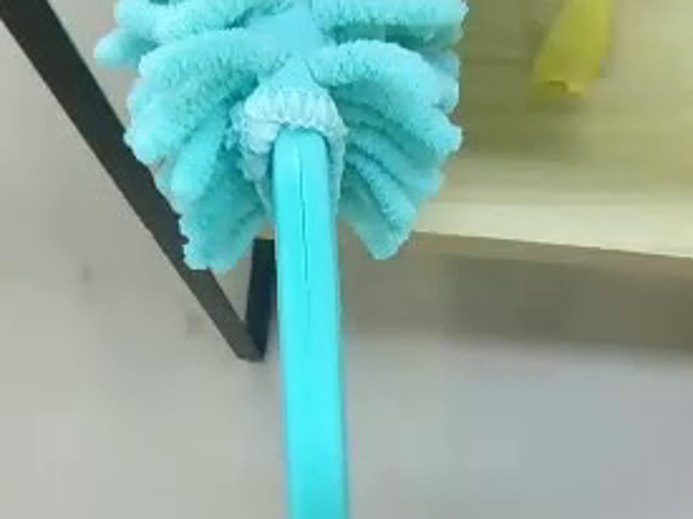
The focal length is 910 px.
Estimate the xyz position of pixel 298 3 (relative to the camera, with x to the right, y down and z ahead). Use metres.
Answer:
(-0.008, -0.044, 0.153)

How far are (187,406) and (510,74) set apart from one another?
217mm

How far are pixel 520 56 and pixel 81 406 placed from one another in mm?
255

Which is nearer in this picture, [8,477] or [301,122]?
[301,122]

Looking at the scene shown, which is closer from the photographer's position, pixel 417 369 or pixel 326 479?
pixel 326 479

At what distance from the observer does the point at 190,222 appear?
159 mm

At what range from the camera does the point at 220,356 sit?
409mm

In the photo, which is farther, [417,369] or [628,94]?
[417,369]

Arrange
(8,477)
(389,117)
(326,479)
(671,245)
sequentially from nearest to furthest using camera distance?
(326,479)
(389,117)
(671,245)
(8,477)

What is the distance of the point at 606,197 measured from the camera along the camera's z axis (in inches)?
10.02

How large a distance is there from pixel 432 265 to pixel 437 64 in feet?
0.871

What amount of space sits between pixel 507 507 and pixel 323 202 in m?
0.275

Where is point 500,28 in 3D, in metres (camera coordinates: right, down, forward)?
(0.048, -0.072, 0.275)

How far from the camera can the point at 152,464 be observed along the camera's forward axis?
39.4 cm

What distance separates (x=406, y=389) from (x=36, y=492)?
0.176m

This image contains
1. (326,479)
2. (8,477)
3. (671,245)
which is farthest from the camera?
(8,477)

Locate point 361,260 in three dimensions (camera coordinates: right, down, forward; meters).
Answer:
(0.007, 0.000, 0.422)

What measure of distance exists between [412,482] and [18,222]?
0.754 ft

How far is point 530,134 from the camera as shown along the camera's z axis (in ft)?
0.860

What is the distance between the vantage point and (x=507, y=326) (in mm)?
409

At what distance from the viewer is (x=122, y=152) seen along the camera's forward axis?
0.217m

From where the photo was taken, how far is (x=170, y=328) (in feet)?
1.360

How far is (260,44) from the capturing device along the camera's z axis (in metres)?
0.148
